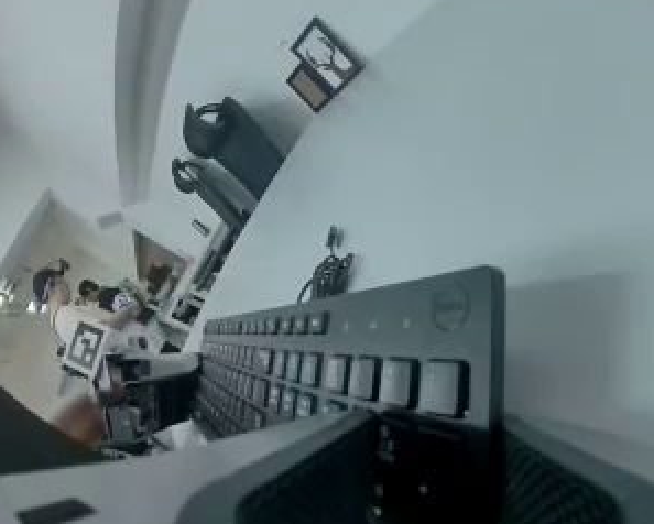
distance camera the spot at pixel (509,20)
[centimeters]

25.1 cm

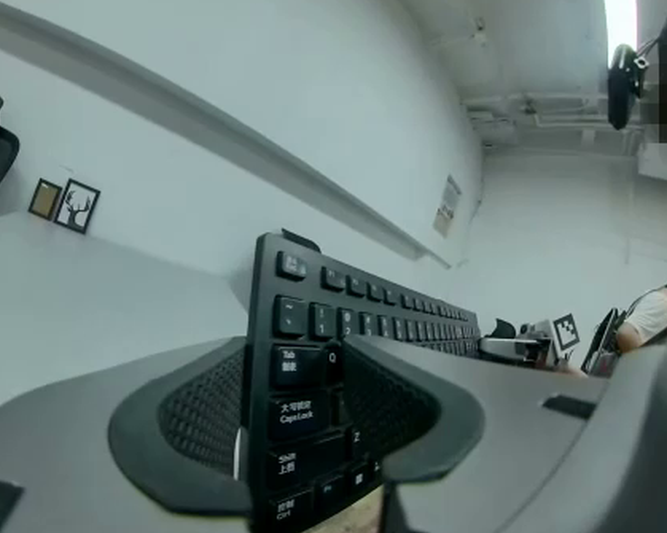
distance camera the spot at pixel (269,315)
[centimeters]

9.9 cm

